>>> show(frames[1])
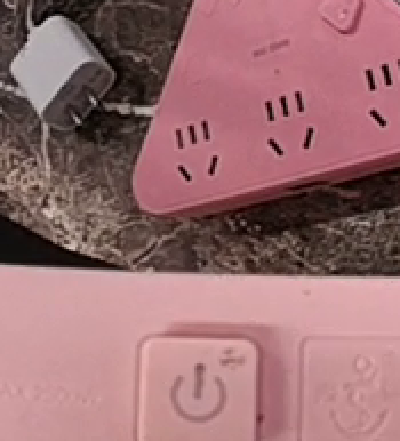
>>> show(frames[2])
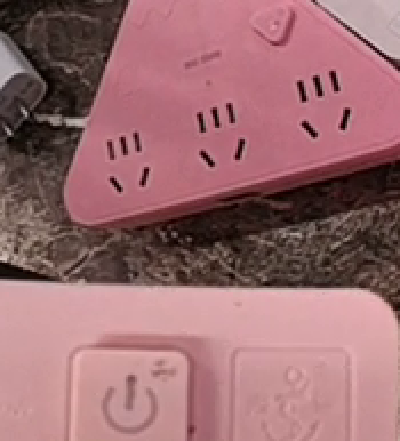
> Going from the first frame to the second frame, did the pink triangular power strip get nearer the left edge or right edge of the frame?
Left edge
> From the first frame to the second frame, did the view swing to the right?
Yes
